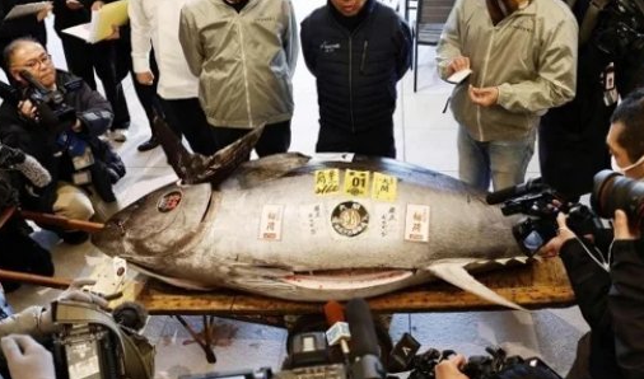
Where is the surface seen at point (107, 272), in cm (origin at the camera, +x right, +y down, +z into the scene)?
(-83, 32, 252)

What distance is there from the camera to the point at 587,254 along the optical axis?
1.72 m

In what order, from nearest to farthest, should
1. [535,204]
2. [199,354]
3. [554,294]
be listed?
[535,204] < [554,294] < [199,354]

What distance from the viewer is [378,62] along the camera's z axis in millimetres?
2750

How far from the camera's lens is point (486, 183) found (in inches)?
122

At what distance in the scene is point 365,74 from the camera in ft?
9.07

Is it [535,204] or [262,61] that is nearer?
[535,204]

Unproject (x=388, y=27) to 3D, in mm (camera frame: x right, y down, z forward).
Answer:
(289, -702, 2732)

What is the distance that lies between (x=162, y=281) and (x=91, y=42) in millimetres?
1738

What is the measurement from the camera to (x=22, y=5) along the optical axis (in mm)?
3772

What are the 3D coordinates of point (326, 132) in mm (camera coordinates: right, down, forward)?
(22, -269, 3024)

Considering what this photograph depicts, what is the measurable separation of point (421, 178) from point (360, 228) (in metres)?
0.34

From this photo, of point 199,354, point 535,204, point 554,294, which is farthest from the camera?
point 199,354

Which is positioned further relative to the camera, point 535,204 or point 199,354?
point 199,354

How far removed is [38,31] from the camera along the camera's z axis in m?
4.10

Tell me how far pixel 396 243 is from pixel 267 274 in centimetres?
48

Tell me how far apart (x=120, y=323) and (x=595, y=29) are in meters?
2.22

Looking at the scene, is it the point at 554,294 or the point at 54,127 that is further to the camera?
the point at 54,127

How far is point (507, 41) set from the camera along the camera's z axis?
251 centimetres

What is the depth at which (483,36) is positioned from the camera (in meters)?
2.56

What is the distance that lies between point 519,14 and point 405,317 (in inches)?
54.8

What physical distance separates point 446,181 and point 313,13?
99cm

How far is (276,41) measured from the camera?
294 centimetres
